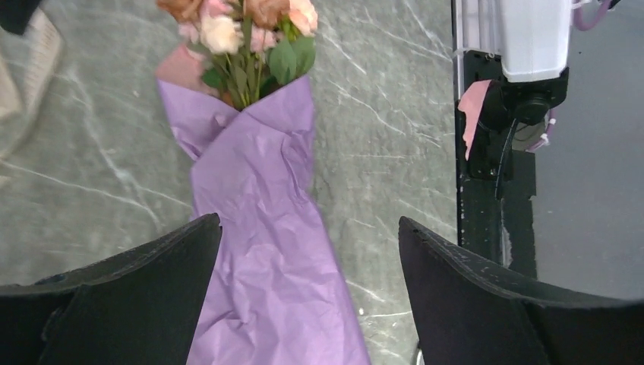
The lateral shift required before the jaws line up with the purple paper located at (278, 319) is 3.6 cm left.
With respect to the gripper tips, the lateral displacement of the bouquet located at (249, 37) is 8.0 cm left.
The approach depth from the fingertips to the purple paper located at (278, 319) is about 1.9 cm.
